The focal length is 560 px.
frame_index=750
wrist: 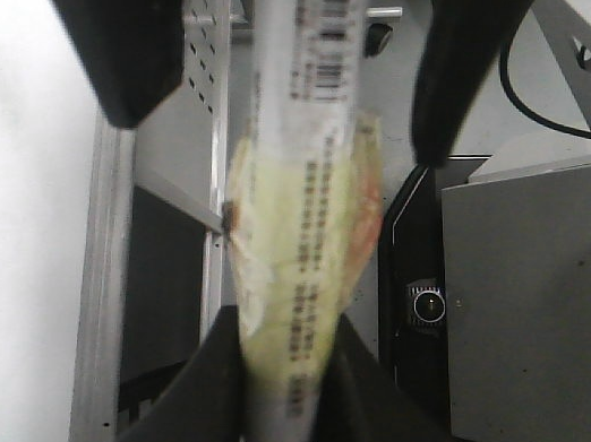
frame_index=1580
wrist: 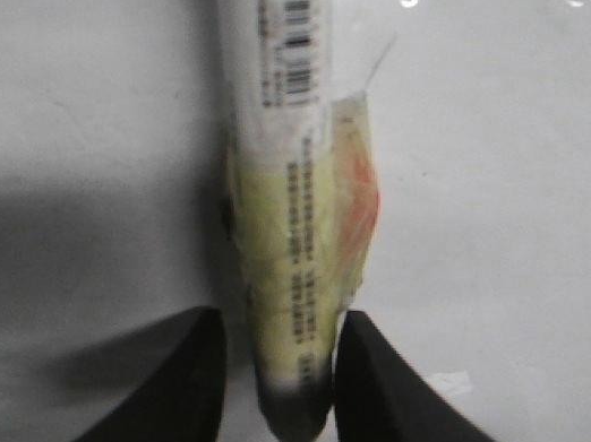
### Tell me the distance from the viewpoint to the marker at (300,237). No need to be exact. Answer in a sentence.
That's 9 cm.

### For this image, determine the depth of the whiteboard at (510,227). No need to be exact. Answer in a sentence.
The depth is 13 cm.

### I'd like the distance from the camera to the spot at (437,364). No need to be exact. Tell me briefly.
15 cm or so.

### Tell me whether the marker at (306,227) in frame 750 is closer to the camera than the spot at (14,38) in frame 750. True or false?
true

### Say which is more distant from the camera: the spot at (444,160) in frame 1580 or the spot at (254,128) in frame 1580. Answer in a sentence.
It would be the spot at (444,160) in frame 1580.

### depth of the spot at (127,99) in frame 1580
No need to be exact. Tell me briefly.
Looks like 10 cm.

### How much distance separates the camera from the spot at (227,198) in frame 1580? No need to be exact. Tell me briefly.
About 9 cm from the camera.

